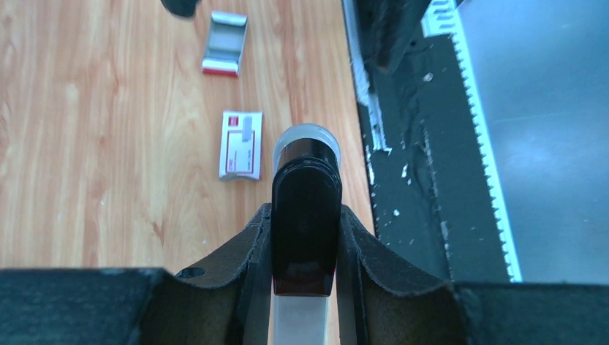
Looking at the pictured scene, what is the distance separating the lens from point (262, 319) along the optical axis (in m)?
0.09

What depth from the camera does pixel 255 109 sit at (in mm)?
329

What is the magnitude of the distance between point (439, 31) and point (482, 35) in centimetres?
4.9

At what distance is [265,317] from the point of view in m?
0.10

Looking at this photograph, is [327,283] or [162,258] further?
[162,258]

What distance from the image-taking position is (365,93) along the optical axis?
33.3 centimetres

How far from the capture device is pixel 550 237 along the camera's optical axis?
0.981 ft

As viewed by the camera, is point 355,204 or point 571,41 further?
point 571,41

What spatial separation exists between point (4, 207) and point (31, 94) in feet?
0.38

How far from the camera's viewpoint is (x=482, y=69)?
1.113 feet

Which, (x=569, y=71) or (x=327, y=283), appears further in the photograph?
(x=569, y=71)

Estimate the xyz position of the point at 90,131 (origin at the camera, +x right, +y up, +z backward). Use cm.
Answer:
(-21.6, 4.2, -32.0)

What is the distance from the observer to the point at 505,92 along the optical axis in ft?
1.09

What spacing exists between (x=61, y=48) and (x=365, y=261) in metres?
0.41

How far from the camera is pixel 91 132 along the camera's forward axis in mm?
320

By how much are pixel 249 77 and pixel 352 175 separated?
150 millimetres

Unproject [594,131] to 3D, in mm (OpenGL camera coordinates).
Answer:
(306, 43, -326)

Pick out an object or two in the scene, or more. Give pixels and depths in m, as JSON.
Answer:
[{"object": "small red-and-white flat box", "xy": [240, 145], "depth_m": 0.307}]
